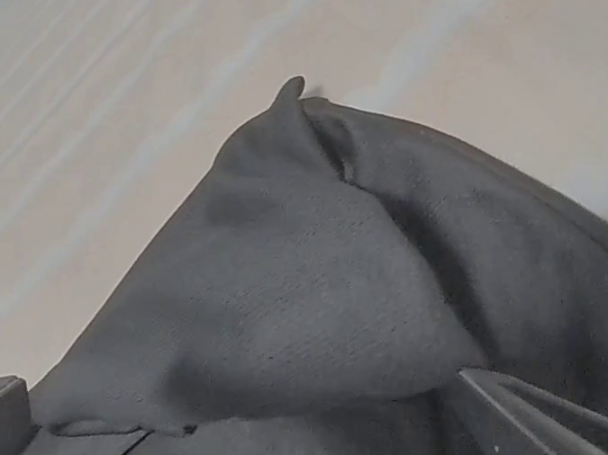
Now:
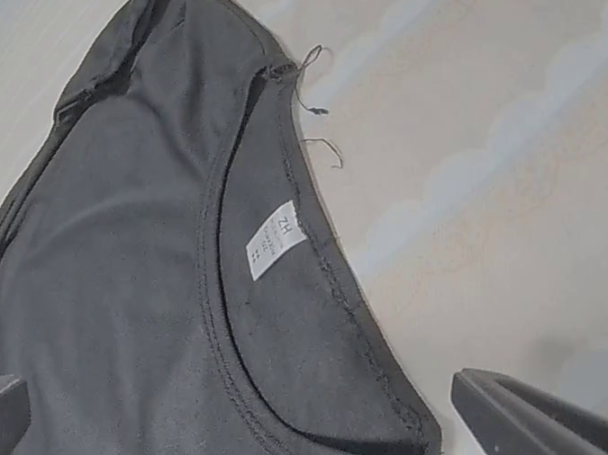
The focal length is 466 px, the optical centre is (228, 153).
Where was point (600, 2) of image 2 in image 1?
out of view
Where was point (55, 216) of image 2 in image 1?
out of view
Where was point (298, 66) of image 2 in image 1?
out of view
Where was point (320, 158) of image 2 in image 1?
out of view
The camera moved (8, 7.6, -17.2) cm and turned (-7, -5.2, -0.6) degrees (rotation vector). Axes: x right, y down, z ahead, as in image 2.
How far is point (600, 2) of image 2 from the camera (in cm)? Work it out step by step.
Same point in image 1: out of view, so can't triangulate
Depth by eye ≈ 13.2 cm
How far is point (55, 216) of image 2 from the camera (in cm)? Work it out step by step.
Same point in image 1: out of view, so can't triangulate
Depth by eye ≈ 34.2 cm
